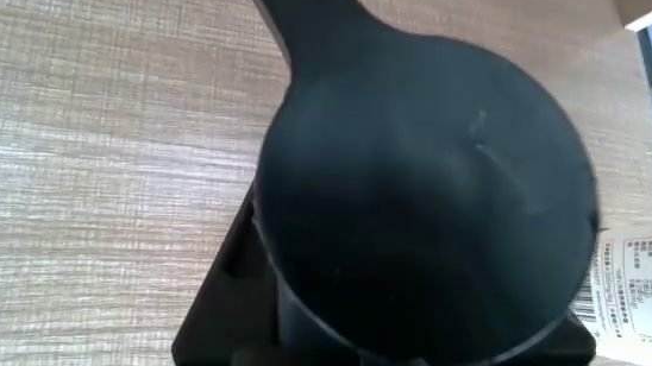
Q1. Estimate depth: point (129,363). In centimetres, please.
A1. 13.2

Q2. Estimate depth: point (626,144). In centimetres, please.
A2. 25.7

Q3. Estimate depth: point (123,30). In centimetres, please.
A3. 15.7

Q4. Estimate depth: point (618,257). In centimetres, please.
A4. 16.7

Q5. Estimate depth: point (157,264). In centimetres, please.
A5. 14.2

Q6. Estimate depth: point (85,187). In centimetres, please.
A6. 14.0

